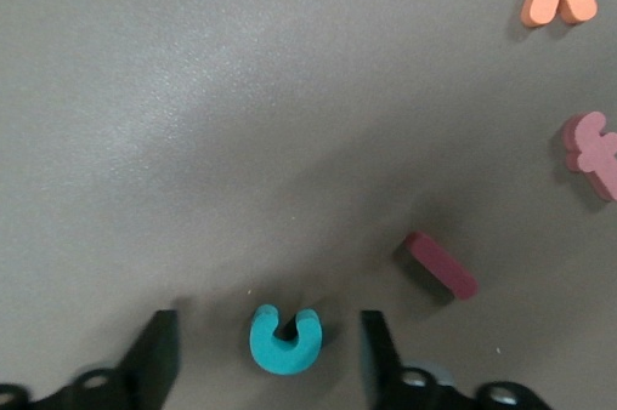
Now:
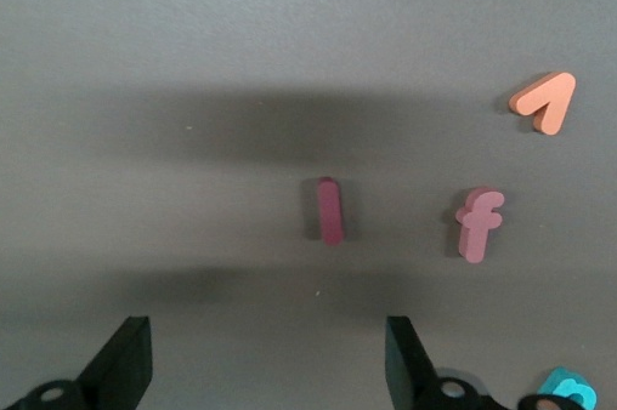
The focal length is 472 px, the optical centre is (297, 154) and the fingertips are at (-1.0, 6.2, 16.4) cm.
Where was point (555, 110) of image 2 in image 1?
out of view
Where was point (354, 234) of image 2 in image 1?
[484, 266]
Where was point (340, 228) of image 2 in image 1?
[467, 273]
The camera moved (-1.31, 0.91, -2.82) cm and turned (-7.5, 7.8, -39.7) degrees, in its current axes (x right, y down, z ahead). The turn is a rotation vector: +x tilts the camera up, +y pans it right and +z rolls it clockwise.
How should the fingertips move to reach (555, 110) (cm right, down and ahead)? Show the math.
In image 1: out of view, so can't triangulate
Depth by eye ≈ 19.0 cm
Right of the camera = (x - centre x) · depth / focal length = (555 - 297) · 19.0 / 472 = 10.4 cm
Down from the camera = (y - centre y) · depth / focal length = (110 - 154) · 19.0 / 472 = -1.8 cm
From the fingertips = (right, down, depth) - fingertips = (10.4, -1.8, 19.0) - (-1.0, 6.2, 16.4) = (11.4, -8.0, 2.6) cm
Is that point where the fingertips would close? no
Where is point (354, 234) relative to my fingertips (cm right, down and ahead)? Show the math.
In image 1: (484, 266)
Lens distortion: small
Corrected for the turn = (484, 266) rotated by (7.5, -7.8, 39.7) degrees = (327, 271)
Disparity in y = 271 - 234 = 37 px
Pixels from centre = 271 - 154 = 117 px
Depth = (focal length · move down - pixels from centre · move ahead) / disparity = (472 · 0.91 - 117 · (-2.82)) / 37 = (429.52 - (-329.94)) / 37 = 759.46 / 37 = 20.5 cm
Right of the camera = (x - centre x) · depth / focal length = (354 - 297) · 20.5 / 472 = 2.5 cm
Down from the camera = (y - centre y) · depth / focal length = (234 - 154) · 20.5 / 472 = 3.5 cm
From the fingertips = (right, down, depth) - fingertips = (2.5, 3.5, 20.5) - (-1.0, 6.2, 16.4) = (3.5, -2.7, 4.1) cm
Is that point where the fingertips would close? no
